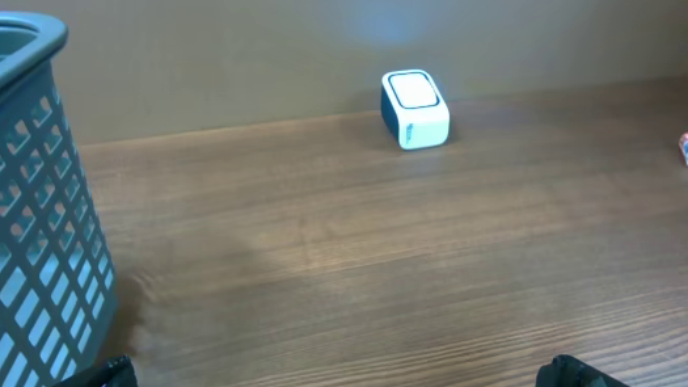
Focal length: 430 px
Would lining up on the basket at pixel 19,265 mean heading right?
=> no
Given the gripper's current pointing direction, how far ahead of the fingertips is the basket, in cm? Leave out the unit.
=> 16.6
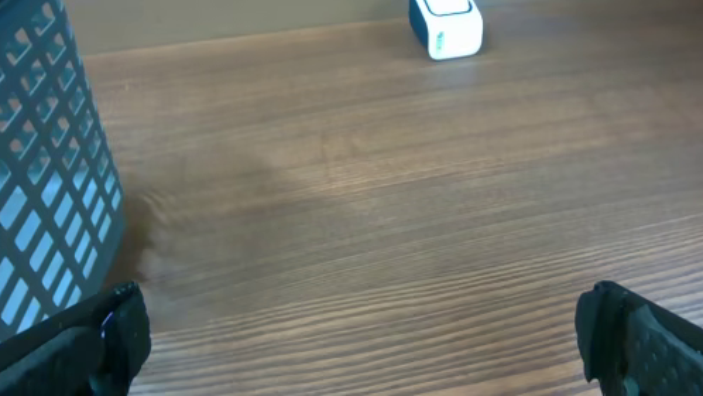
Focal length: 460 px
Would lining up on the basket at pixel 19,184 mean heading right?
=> no
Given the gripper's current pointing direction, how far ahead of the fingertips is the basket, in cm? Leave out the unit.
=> 16.6
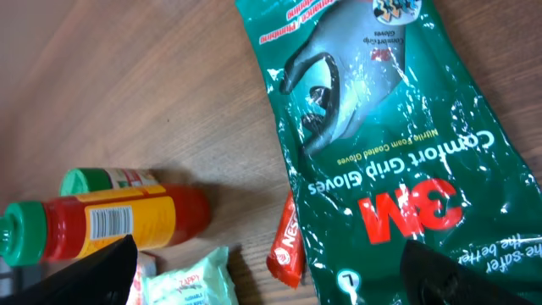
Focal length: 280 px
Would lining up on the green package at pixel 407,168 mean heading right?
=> yes
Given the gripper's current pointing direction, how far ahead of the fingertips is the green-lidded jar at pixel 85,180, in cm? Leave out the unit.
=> 15.6
